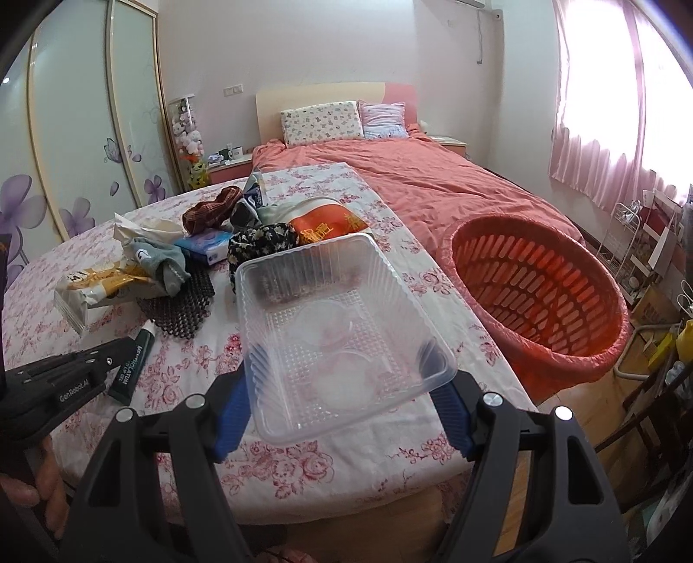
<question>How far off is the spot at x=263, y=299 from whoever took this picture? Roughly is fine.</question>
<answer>14 cm.</answer>
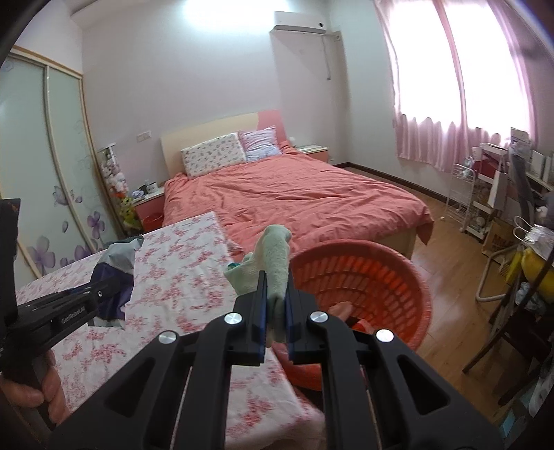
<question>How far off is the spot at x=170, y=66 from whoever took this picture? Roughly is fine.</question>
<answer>173 cm.</answer>
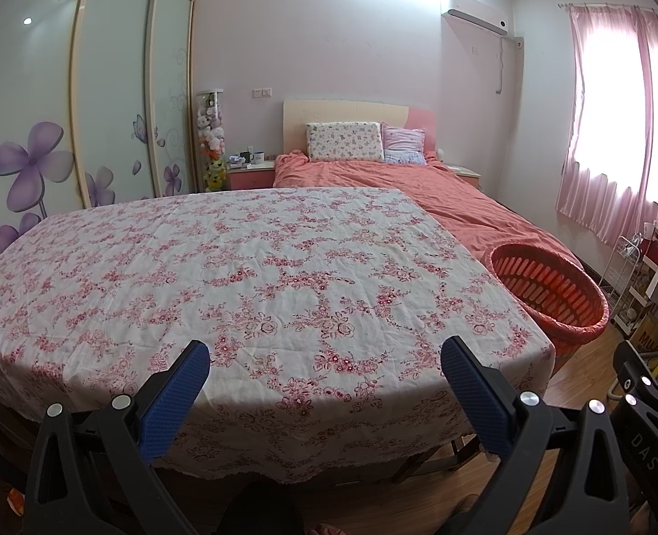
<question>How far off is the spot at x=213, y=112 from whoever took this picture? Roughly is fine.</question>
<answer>201 cm.</answer>
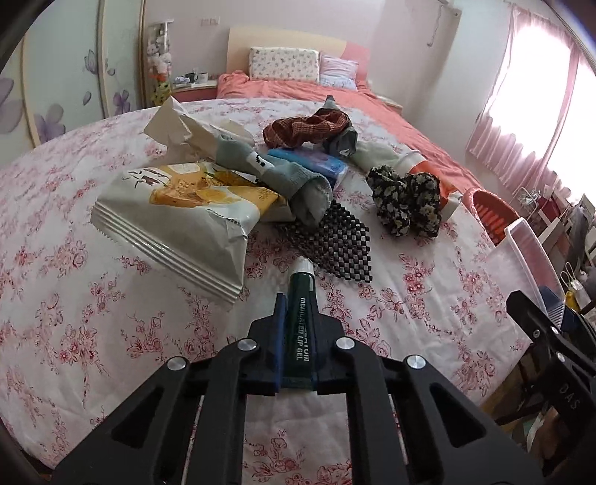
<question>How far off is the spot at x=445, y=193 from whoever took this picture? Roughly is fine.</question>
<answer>22 cm.</answer>
